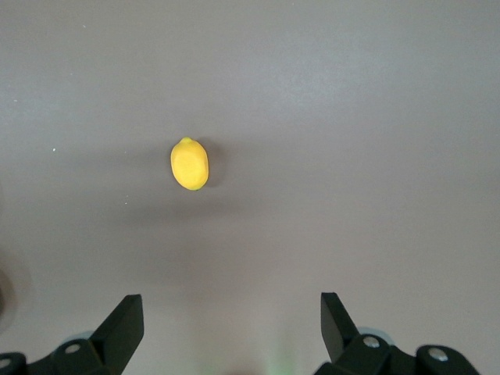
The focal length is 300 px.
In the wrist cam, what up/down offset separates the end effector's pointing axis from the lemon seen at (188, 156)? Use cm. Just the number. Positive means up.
+7.3

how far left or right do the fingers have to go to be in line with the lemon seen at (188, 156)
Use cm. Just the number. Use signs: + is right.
-8.9

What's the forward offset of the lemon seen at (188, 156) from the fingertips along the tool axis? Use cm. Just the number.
34.0

